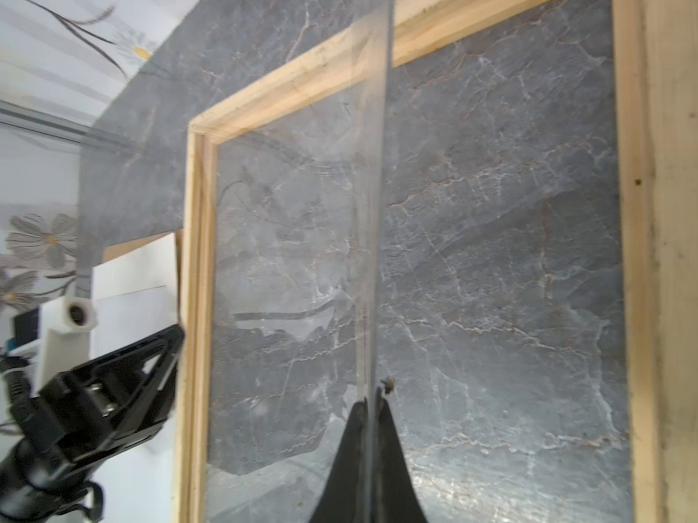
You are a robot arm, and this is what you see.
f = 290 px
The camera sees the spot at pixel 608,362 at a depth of 10.9 cm.
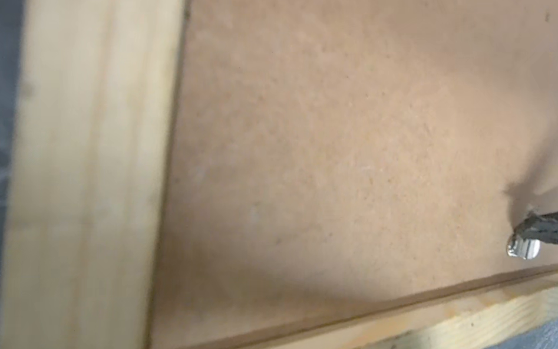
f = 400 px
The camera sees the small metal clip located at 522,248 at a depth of 12.6 cm.
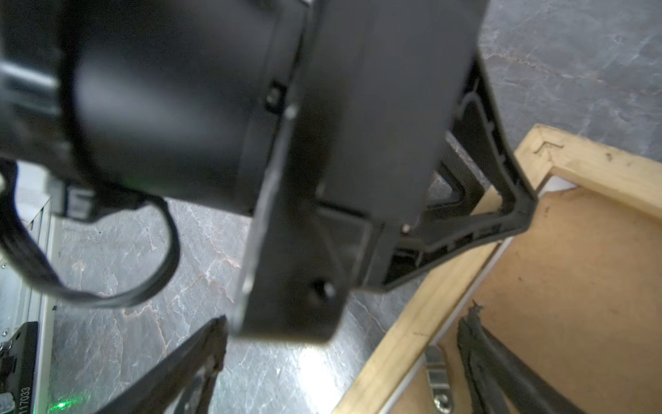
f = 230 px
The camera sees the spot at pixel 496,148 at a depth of 7.4 cm.
